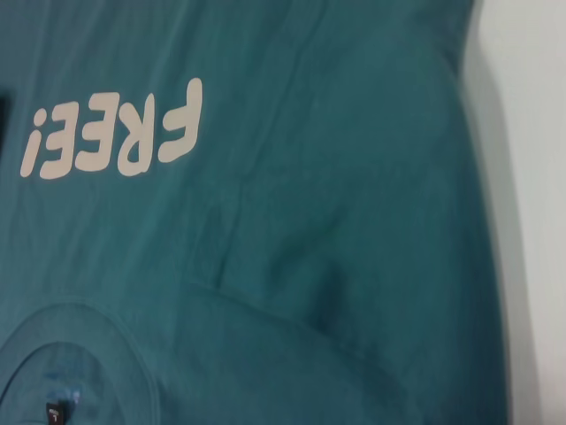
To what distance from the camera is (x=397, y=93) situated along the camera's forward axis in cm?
23.9

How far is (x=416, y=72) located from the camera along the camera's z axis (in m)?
0.23

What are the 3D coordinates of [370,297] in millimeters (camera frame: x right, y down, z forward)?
(35, 36, 228)

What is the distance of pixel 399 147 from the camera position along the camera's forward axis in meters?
0.23

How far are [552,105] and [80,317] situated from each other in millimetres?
281

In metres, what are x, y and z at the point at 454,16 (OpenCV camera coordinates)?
(0.071, -0.085, 0.233)

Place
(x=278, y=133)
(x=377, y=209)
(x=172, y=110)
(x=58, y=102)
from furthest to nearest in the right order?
(x=58, y=102)
(x=172, y=110)
(x=278, y=133)
(x=377, y=209)

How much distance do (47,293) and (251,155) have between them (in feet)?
0.58

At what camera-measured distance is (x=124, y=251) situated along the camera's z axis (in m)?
0.32

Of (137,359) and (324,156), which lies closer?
(324,156)

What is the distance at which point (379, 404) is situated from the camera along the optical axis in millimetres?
217

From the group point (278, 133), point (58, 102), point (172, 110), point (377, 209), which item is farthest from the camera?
point (58, 102)

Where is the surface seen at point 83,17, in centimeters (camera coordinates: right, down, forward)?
(-14.9, -14.4, 39.4)

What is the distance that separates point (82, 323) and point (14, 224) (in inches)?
4.48

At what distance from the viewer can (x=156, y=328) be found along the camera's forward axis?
295 millimetres

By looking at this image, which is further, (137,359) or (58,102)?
(58,102)

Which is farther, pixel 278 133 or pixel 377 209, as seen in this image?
pixel 278 133

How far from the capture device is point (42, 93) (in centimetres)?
40.6

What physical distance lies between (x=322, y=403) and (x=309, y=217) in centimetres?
8.3

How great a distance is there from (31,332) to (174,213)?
0.461ft

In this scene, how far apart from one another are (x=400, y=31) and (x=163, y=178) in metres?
0.16

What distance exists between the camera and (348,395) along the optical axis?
226mm

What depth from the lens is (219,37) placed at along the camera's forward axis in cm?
31.1
